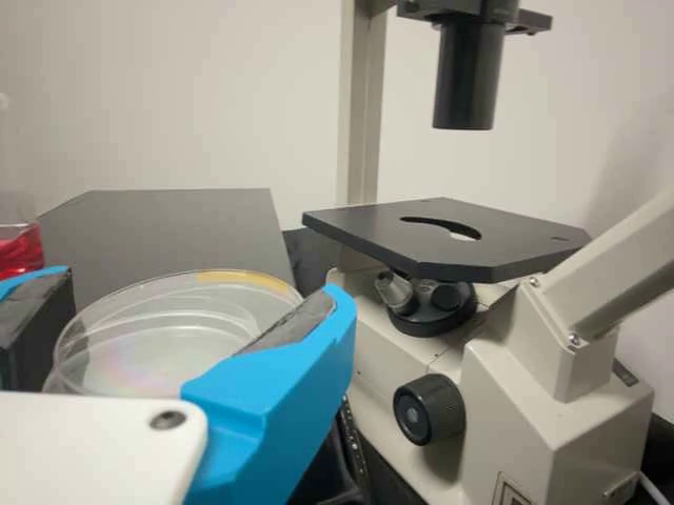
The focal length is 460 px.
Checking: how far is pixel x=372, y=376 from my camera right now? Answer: It's about 41.4 centimetres away.
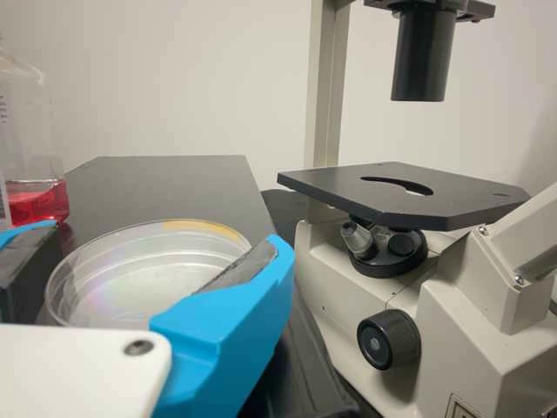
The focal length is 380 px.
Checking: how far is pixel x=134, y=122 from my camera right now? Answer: It's about 109.4 centimetres away.
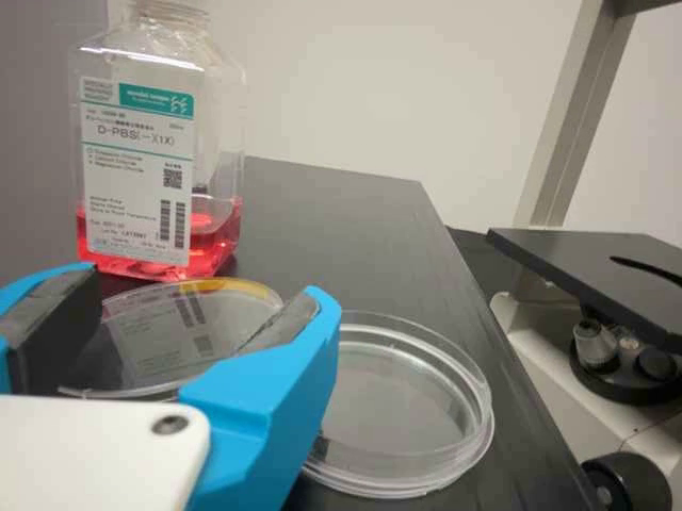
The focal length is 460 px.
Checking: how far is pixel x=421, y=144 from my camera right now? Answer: It's about 110.5 centimetres away.
